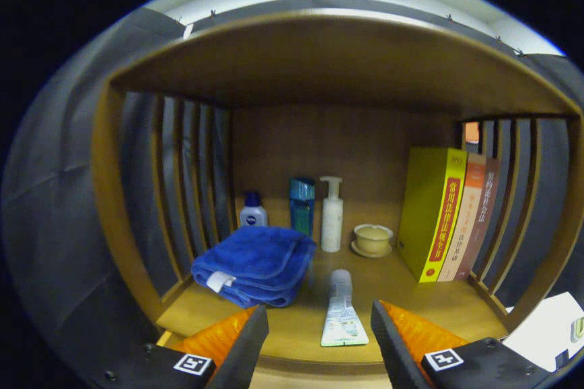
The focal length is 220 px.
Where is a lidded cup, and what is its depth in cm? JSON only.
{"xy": [373, 239], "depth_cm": 45.4}
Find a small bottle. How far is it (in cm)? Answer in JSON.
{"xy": [253, 210], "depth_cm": 49.8}
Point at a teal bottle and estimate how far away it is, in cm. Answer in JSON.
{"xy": [301, 204], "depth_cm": 47.7}
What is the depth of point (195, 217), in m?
0.372
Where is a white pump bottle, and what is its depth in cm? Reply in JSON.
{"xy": [332, 214], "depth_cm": 48.5}
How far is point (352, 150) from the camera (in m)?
0.471
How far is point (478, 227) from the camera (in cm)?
33.6
